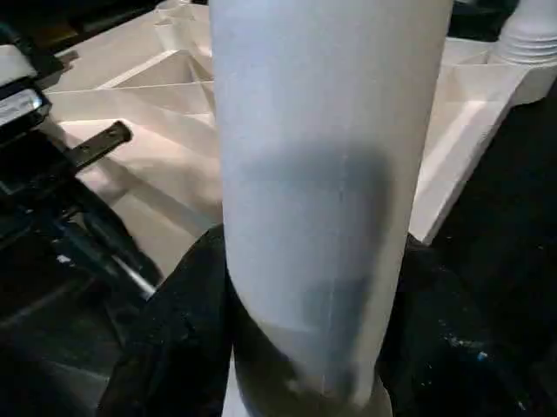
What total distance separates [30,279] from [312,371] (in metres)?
0.27

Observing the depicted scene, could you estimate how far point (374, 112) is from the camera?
47 mm

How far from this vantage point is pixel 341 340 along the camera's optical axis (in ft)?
0.21

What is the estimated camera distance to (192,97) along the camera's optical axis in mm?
358

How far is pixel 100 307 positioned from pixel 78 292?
2.4 cm

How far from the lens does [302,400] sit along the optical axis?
71mm

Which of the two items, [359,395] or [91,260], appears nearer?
[359,395]

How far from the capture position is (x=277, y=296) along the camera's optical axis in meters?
0.06

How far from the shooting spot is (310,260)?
5.6 cm

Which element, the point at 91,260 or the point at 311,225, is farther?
the point at 91,260

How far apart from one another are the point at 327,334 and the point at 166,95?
34.9 centimetres

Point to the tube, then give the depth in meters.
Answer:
[331,174], 0.050 meters

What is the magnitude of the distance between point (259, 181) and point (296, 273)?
0.054ft

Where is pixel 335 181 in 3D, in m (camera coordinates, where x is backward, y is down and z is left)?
(-0.050, -0.004, -0.008)

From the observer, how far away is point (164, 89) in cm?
35.4

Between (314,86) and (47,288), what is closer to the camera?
(314,86)

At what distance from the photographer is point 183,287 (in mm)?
65

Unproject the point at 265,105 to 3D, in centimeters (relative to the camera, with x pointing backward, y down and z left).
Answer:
(-4.9, -1.5, 0.2)
